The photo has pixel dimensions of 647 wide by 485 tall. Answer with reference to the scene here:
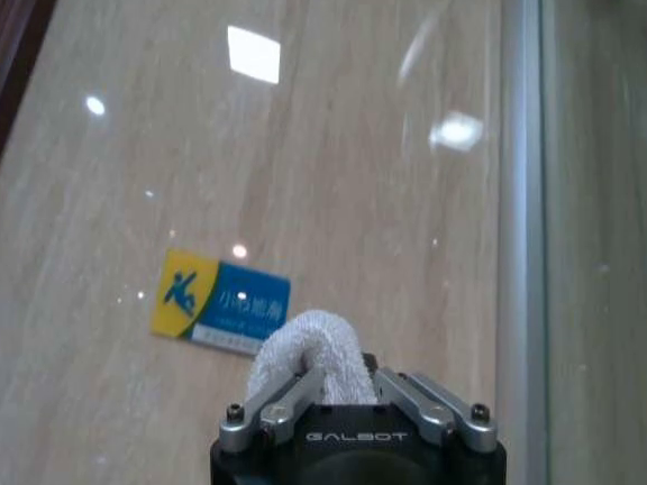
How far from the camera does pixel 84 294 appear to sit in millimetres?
320

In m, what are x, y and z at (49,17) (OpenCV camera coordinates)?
(-0.275, -0.170, 0.369)

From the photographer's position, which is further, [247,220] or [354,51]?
[354,51]

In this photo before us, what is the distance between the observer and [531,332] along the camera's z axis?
36.3 cm

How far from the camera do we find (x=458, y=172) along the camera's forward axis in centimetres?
41.5

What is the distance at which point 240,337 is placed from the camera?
33.4 centimetres

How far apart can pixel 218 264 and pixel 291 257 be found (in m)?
0.07

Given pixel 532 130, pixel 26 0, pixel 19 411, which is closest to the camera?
pixel 19 411

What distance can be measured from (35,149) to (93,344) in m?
0.15

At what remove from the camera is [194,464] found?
0.998ft

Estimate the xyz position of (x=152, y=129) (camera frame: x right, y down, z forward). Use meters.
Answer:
(-0.170, -0.084, 0.363)

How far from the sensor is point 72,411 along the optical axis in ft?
0.98

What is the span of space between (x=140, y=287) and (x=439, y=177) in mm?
316

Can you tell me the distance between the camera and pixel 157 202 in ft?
1.14

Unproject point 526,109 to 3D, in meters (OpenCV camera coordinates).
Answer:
(0.242, -0.119, 0.433)

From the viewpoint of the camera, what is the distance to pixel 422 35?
1.473ft

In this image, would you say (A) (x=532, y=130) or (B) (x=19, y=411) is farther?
(A) (x=532, y=130)

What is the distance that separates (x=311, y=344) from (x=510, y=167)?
0.35 metres

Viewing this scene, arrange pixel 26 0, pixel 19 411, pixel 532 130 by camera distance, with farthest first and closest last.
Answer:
pixel 532 130
pixel 26 0
pixel 19 411

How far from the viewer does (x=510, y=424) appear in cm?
34.4

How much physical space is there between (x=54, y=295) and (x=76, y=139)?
113mm

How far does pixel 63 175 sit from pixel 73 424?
0.17 m
